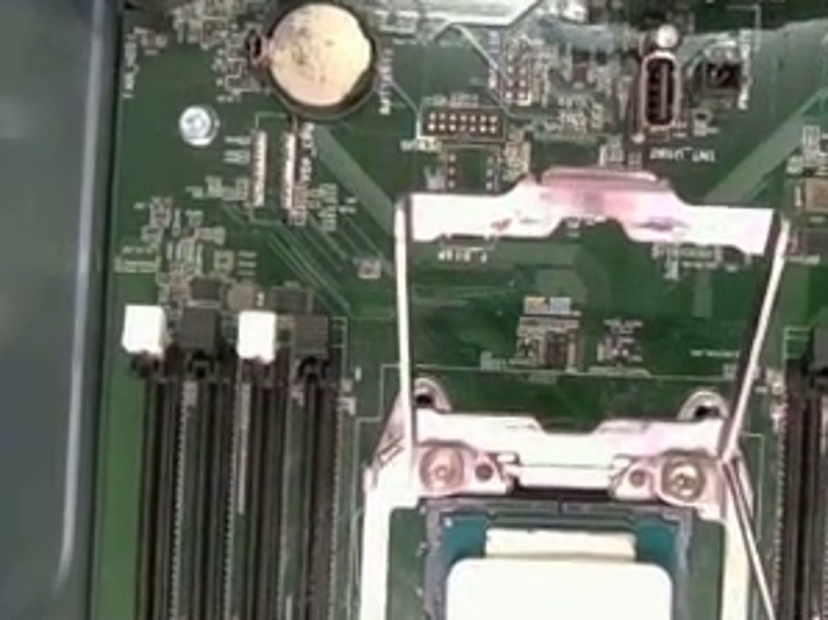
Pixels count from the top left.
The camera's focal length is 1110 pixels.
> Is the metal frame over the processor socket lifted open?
Yes, the metal frame is raised away from the processor socket.
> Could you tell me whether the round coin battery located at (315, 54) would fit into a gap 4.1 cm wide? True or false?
True
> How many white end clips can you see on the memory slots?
There are two white end clips on the memory slots.
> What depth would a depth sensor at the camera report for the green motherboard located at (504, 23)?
Close to 21.8 cm.
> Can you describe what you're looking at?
I see a green motherboard with a processor in a socket whose metal frame is open, long dark memory slots on either side, and a round coin battery near the top.
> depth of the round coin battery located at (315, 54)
Looks like 21.1 cm.
